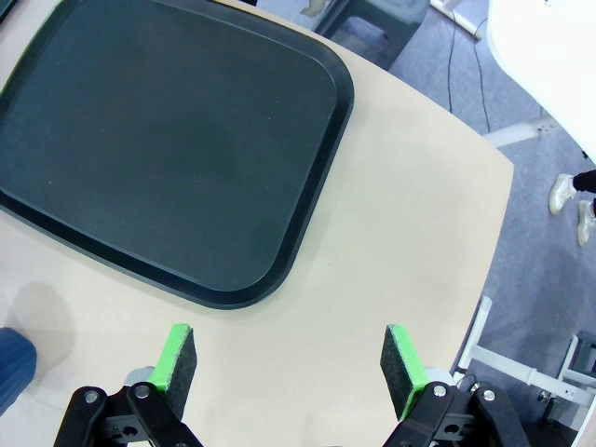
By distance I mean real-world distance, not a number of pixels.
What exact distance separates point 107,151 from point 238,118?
0.411 feet

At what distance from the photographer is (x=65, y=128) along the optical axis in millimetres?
254

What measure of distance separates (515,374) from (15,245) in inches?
58.04

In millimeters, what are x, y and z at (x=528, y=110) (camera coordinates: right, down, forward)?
(1271, -668, 1475)

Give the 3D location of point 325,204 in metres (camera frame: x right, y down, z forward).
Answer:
(0.025, -0.025, 0.315)

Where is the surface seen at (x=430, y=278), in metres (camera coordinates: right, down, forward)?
(0.142, 0.052, 0.342)

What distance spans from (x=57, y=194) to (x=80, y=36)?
167 millimetres

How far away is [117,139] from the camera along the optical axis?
0.267 metres

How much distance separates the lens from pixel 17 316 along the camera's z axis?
243mm

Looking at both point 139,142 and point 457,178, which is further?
point 457,178

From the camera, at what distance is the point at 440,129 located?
34.7 cm

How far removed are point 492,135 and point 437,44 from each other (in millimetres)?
933

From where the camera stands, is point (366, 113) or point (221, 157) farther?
point (366, 113)

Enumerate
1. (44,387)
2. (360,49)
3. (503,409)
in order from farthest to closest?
(360,49)
(44,387)
(503,409)

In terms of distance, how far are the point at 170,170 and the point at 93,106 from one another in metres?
0.105

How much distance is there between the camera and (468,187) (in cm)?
35.7

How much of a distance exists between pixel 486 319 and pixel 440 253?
51.91 inches

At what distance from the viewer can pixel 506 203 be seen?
14.68 inches

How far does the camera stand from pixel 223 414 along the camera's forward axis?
290 millimetres

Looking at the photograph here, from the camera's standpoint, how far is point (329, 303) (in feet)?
1.033

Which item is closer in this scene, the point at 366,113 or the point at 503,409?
the point at 503,409

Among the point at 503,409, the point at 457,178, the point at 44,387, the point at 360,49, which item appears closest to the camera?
the point at 503,409

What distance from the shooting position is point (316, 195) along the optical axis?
0.976ft
